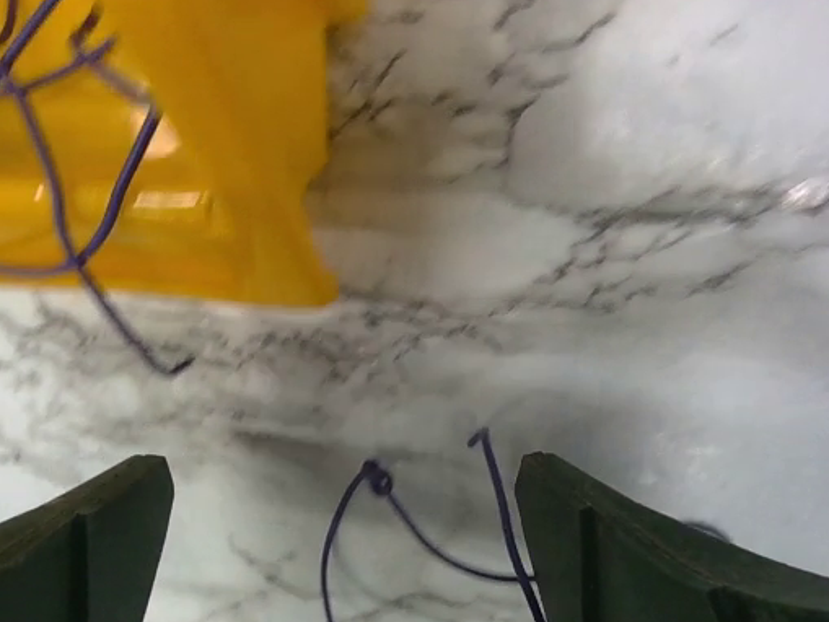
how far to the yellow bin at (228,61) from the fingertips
98 mm.
